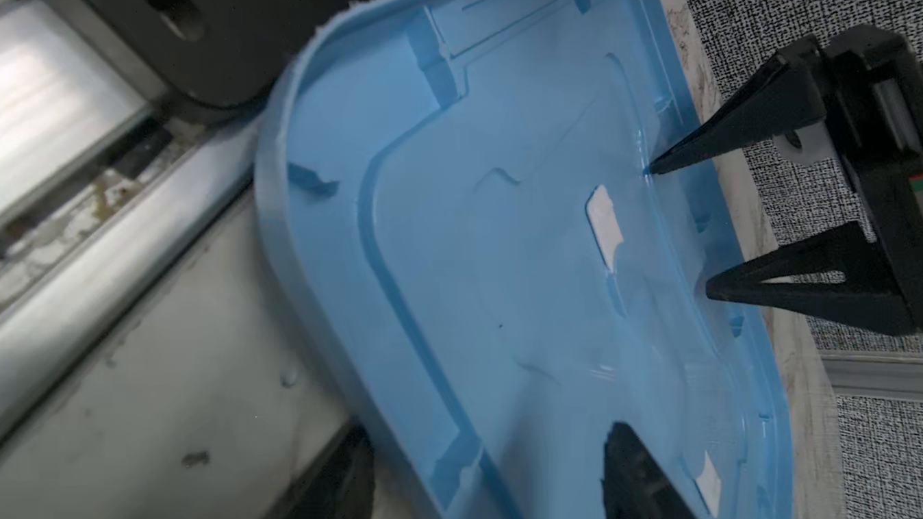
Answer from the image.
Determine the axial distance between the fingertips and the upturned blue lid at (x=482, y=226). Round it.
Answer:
5 centimeters.
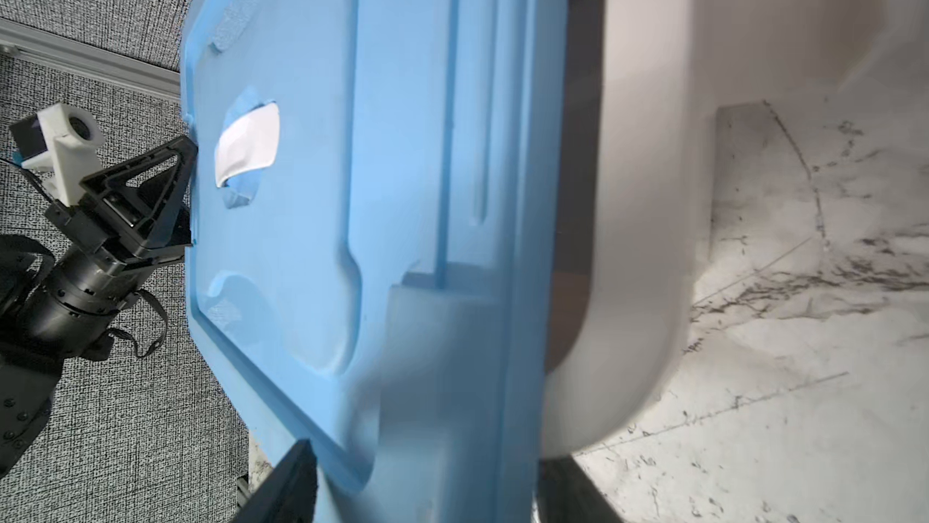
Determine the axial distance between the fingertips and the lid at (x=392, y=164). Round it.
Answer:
2 centimeters.
